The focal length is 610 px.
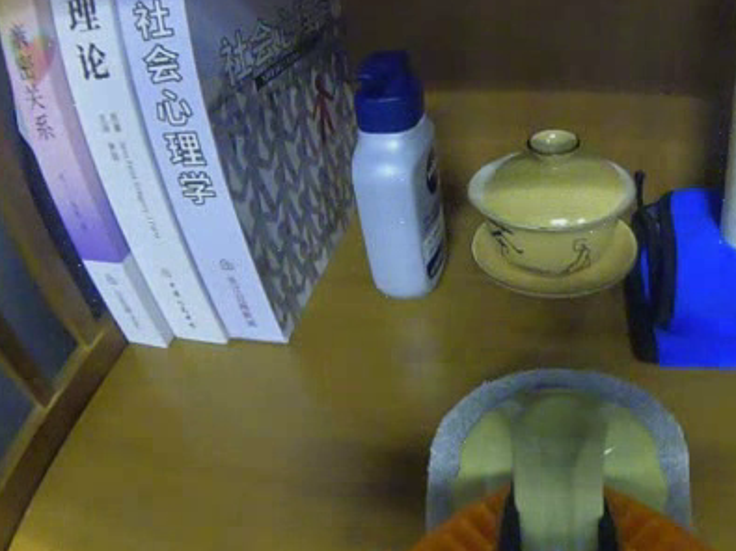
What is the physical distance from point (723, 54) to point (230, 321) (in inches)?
12.84

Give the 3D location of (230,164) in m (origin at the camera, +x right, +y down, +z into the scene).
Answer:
(-0.060, -0.051, 0.252)

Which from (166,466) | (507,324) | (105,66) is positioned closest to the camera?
(105,66)

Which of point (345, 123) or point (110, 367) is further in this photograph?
point (345, 123)

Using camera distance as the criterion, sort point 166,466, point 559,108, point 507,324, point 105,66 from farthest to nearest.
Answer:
point 559,108 → point 507,324 → point 166,466 → point 105,66

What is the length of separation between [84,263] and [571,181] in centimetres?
24.8

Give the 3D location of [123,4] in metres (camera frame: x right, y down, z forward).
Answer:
(-0.102, -0.111, 0.199)

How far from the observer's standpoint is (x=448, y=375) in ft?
0.900

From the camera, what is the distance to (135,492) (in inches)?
9.72

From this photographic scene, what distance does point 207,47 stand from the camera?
0.219m

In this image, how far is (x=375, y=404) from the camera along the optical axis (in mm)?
268

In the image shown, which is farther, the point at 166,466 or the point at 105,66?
the point at 166,466

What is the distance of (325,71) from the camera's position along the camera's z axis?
332mm

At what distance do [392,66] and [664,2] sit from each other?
171mm

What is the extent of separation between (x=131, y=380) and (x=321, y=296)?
0.119 m

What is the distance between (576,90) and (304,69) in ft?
0.534

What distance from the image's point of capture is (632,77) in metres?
0.319

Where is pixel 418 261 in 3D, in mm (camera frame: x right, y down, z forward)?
(25, -8, 304)

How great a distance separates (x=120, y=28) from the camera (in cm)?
20.5

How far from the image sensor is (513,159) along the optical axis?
306 millimetres

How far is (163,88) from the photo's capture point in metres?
0.222

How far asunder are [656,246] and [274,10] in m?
0.241

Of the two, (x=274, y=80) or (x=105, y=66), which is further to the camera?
(x=274, y=80)
